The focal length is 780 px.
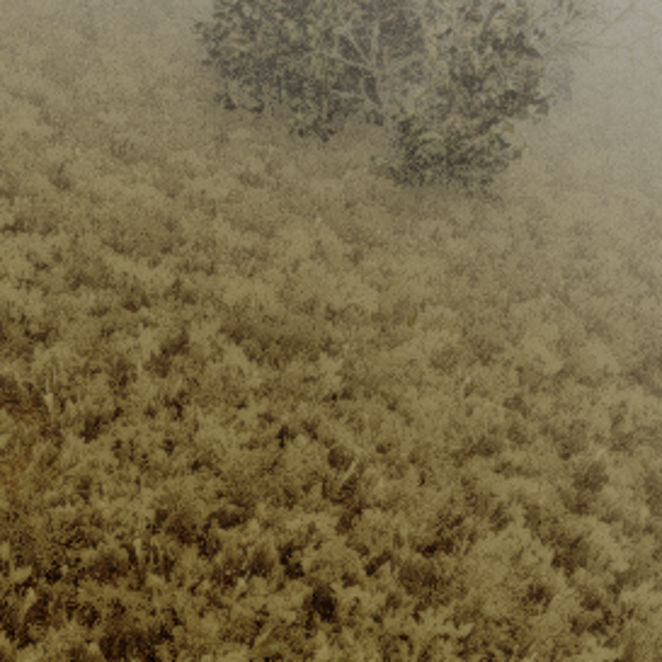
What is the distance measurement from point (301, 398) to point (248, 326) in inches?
49.3

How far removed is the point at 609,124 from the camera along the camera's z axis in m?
21.0

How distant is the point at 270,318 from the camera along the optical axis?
8.81 metres

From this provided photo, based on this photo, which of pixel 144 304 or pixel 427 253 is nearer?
pixel 144 304

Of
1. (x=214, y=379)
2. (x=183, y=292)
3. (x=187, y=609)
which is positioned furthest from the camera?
(x=183, y=292)

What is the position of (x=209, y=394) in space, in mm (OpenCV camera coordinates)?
(-1138, 587, 7231)

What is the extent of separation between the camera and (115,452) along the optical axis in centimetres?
659

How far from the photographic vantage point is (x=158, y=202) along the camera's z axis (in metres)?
10.0

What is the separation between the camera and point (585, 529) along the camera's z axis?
7142mm

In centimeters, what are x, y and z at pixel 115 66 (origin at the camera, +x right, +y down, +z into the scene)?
(-399, -488, 1422)

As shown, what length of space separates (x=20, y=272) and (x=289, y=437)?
3.18 m

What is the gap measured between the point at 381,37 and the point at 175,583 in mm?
11852

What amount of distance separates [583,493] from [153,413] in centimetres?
441

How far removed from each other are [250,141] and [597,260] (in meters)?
6.10

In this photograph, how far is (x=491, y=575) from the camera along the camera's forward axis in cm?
599

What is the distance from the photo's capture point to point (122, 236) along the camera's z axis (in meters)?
9.48

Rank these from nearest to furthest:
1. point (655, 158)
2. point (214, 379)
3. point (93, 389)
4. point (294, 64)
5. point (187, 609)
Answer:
1. point (187, 609)
2. point (93, 389)
3. point (214, 379)
4. point (294, 64)
5. point (655, 158)

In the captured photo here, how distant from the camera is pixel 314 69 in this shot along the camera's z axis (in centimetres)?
1313

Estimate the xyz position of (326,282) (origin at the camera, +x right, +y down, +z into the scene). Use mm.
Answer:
(-64, -571, 9092)

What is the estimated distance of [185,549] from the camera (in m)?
5.66

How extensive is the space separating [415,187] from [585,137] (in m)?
9.16

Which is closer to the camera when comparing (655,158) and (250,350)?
(250,350)

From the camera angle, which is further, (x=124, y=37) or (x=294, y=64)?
(x=124, y=37)
